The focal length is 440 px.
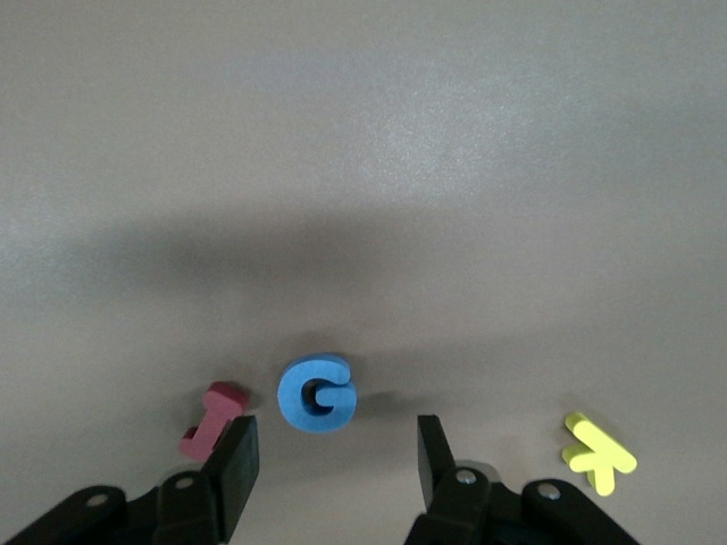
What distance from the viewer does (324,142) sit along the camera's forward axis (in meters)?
0.165

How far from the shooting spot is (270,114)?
163mm

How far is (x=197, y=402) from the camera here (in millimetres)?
183

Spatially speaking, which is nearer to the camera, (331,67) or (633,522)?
(331,67)

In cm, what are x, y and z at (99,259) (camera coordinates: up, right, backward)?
(0.6, -10.5, -17.1)

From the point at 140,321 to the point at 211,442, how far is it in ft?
0.186

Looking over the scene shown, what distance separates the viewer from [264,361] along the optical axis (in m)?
0.180

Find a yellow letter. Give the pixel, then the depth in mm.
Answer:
(599, 455), 181 mm

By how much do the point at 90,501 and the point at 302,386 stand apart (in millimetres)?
81

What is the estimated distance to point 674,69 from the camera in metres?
0.162

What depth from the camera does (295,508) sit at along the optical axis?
0.631 ft

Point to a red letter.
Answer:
[212, 421]

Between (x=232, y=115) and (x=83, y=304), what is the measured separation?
3.79 inches

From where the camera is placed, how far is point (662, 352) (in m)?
0.182

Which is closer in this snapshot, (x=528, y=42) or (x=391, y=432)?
(x=528, y=42)

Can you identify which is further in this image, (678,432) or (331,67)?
(678,432)

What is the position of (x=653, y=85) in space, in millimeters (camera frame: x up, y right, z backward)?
(71, 108, -163)

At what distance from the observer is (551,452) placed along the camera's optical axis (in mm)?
189

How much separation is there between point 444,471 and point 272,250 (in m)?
0.101
